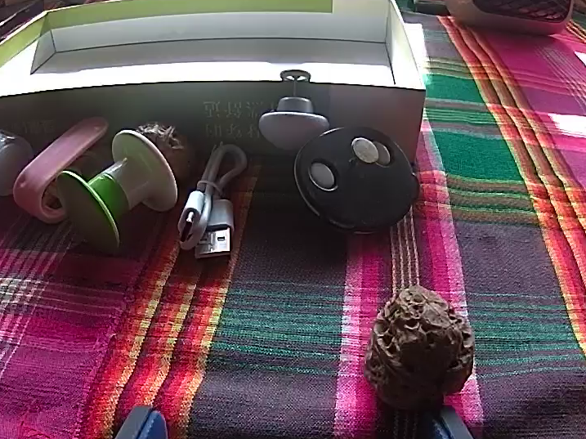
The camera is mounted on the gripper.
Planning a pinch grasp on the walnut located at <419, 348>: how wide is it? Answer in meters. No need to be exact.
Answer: ~0.03 m
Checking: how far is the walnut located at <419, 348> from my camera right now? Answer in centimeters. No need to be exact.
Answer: ~11 cm
